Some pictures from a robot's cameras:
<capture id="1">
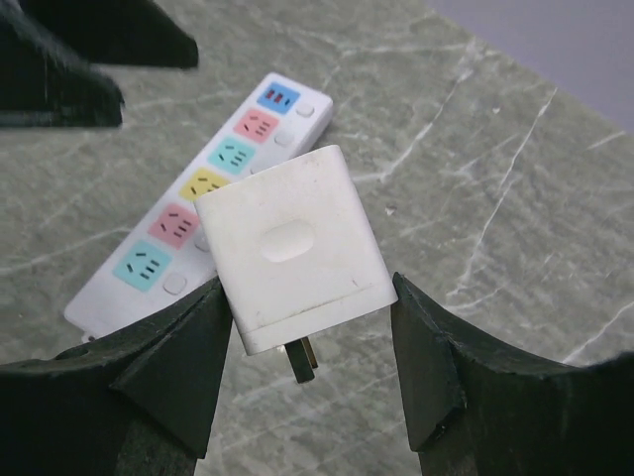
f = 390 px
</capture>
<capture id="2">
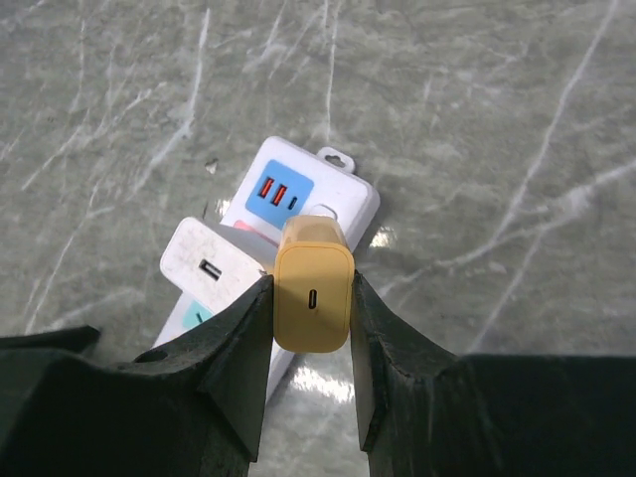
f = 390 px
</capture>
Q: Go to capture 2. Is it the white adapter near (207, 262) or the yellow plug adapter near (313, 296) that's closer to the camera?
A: the yellow plug adapter
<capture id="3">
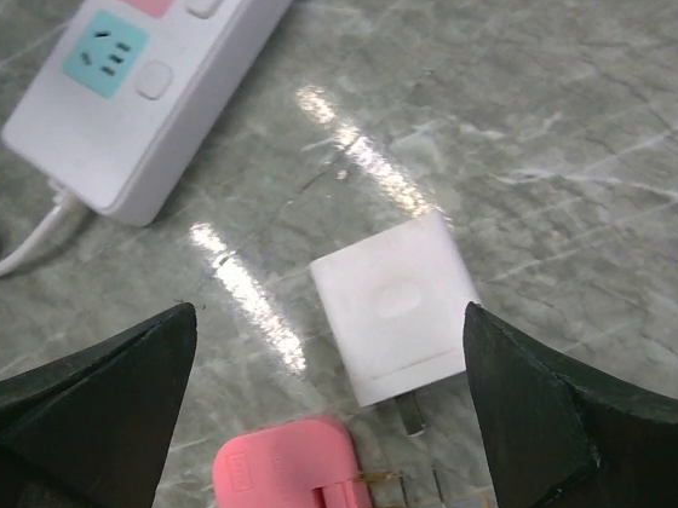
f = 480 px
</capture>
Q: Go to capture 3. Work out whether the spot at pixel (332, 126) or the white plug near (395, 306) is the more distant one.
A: the spot at pixel (332, 126)
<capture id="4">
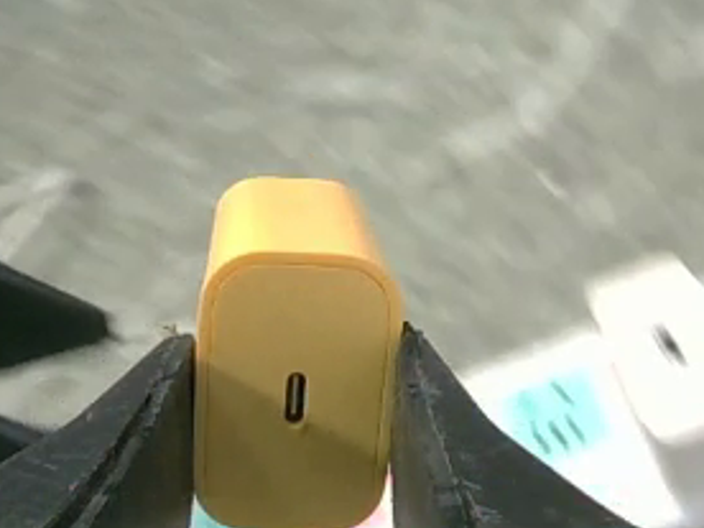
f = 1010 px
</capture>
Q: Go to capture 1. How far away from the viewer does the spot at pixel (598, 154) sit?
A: 0.436 m
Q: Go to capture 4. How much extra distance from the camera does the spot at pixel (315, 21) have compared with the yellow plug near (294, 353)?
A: 0.438 m
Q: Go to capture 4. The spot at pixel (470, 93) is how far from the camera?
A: 0.499 m
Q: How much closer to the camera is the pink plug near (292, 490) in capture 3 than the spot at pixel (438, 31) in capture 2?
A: 0.064 m
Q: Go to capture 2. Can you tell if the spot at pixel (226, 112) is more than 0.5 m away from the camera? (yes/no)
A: no
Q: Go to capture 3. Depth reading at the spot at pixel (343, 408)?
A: 0.197 m
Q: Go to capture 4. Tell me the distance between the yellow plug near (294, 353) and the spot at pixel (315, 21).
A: 0.463 m
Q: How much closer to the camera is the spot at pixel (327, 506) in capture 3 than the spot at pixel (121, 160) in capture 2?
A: 0.135 m
